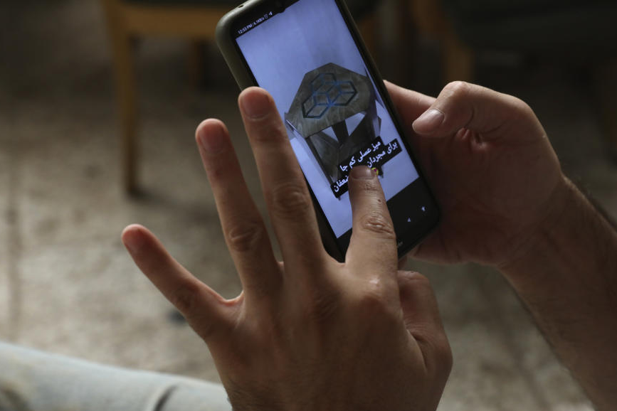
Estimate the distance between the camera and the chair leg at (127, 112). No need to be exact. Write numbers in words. Two hundred thirty centimetres.
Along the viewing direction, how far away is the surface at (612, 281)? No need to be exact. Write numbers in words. One hundred twenty-six centimetres.
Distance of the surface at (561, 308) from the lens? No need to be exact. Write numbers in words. One hundred twenty-seven centimetres.
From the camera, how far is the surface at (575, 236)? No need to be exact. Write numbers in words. One hundred twenty-seven centimetres.
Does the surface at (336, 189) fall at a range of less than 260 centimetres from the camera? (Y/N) Y.
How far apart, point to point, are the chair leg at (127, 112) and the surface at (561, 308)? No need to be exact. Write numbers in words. One hundred thirty centimetres.
